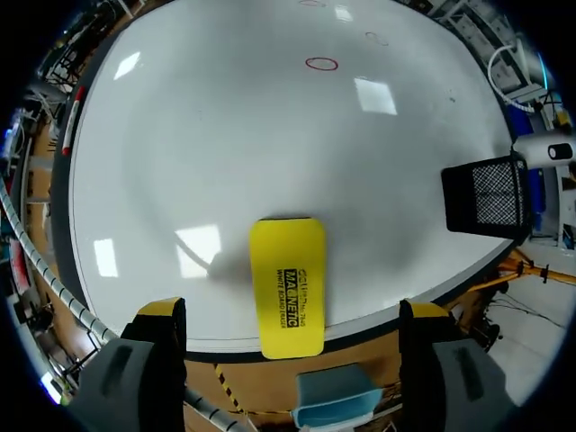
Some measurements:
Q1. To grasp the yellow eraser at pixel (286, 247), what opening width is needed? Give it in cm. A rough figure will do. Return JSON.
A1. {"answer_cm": 5}

